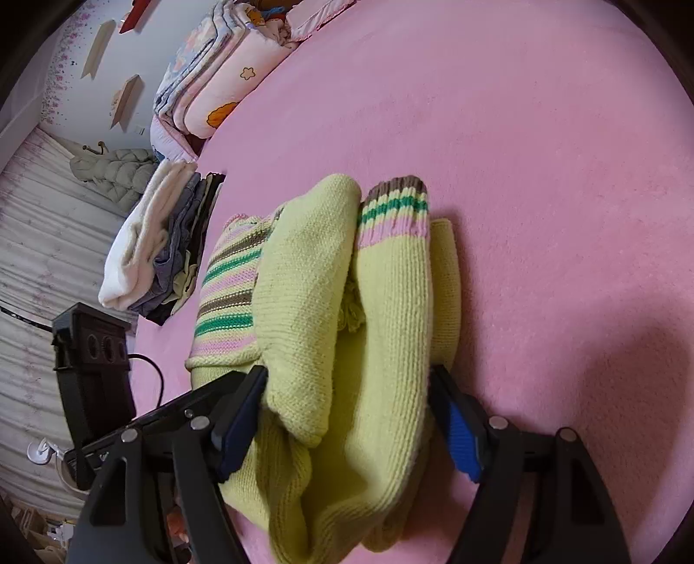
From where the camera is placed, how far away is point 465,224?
11.2 centimetres

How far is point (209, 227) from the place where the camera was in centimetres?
41.9

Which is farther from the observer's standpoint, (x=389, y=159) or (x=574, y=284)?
(x=389, y=159)

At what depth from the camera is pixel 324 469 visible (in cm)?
9.5

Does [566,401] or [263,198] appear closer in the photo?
[566,401]

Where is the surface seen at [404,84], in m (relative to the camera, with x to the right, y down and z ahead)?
(0.051, -0.197, 0.181)

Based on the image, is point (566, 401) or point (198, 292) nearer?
point (566, 401)

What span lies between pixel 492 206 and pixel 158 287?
1.702 feet

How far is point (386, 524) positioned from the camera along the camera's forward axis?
0.085 m

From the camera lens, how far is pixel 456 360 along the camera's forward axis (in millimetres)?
98

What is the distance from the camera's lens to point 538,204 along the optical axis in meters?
0.089

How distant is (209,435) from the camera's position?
0.069 metres

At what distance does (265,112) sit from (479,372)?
2.126 feet

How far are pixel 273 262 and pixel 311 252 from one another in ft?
0.070

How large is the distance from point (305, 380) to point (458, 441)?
6.0 cm

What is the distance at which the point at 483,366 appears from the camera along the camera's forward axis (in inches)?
3.56

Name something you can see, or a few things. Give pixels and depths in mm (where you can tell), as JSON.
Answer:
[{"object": "striped cuff", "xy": [394, 208]}, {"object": "wide pink bed", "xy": [542, 152], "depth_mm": 90}]

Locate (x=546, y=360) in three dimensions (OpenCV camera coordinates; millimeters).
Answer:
(71, 22, 74)
